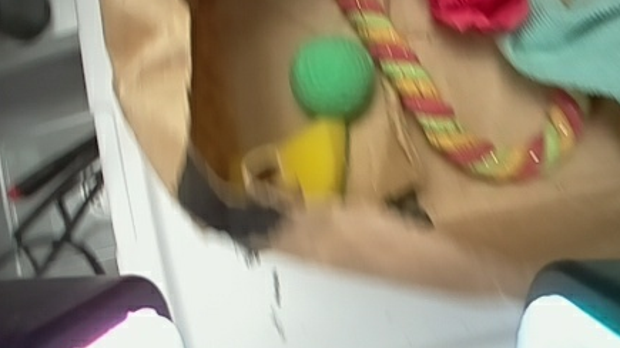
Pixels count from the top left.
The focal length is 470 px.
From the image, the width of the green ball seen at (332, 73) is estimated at 4.5 centimeters.
